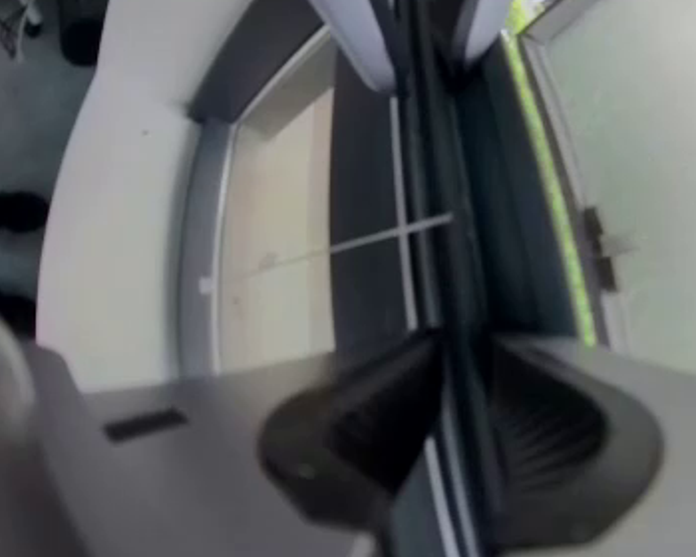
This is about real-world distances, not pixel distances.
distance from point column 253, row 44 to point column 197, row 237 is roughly 42.1 cm
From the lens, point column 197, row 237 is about 69.8 cm away.
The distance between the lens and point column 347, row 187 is 18.6 cm.
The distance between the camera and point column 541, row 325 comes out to 10.3 cm.
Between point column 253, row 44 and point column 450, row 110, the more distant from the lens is point column 253, row 44.
